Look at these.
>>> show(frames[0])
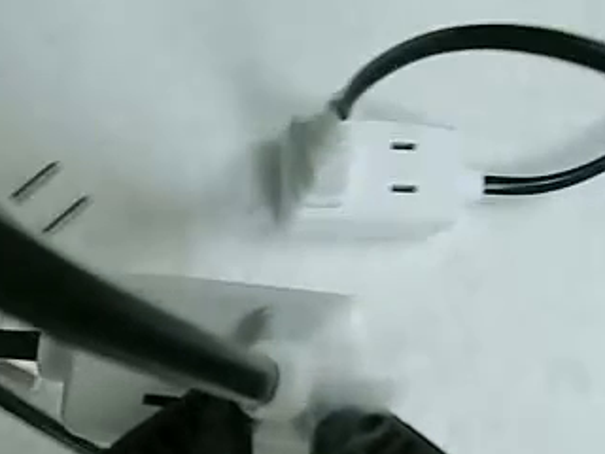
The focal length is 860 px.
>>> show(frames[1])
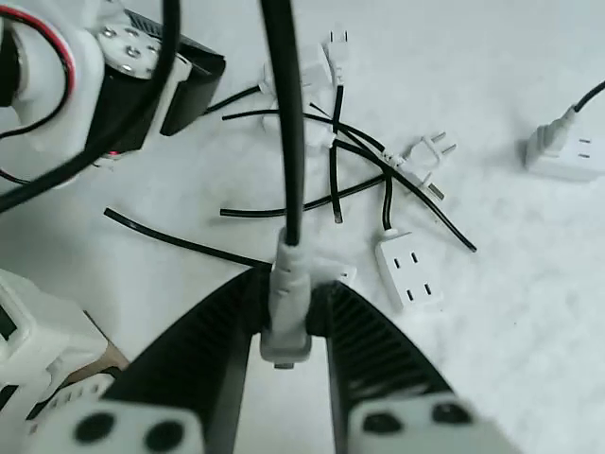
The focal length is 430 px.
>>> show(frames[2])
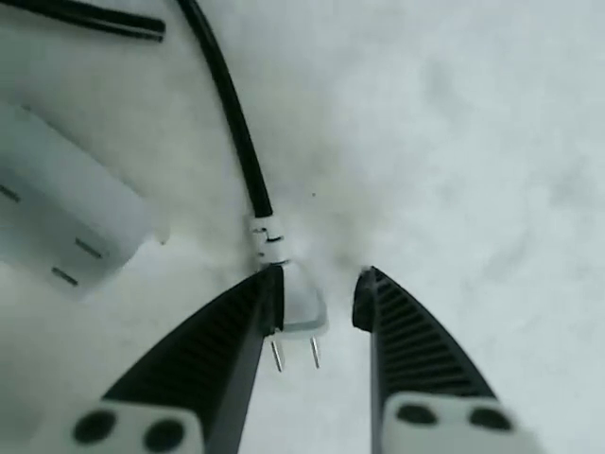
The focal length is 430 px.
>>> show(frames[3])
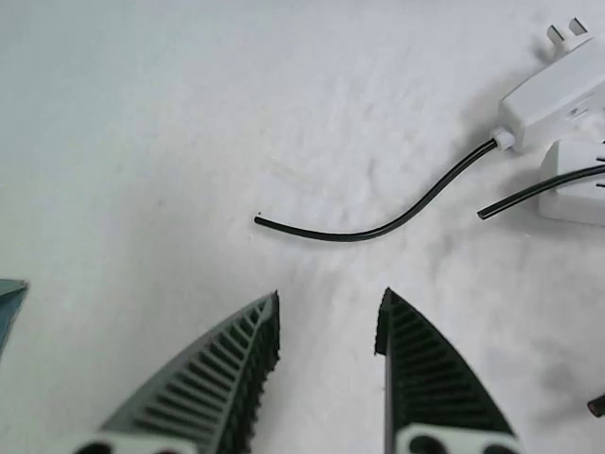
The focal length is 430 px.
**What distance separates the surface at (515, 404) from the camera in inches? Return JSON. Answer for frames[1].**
{"answer_in": 10.0}

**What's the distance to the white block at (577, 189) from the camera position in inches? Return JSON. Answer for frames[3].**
{"answer_in": 6.1}

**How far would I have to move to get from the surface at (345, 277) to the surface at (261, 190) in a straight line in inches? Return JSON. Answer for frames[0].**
{"answer_in": 1.4}

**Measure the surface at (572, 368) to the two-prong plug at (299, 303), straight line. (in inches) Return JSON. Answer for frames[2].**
{"answer_in": 3.8}

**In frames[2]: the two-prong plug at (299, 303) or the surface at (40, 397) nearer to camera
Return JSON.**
{"answer": "two-prong plug at (299, 303)"}

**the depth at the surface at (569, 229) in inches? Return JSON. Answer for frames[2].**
{"answer_in": 4.9}

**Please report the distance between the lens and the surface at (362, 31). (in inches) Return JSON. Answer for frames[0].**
{"answer_in": 10.5}

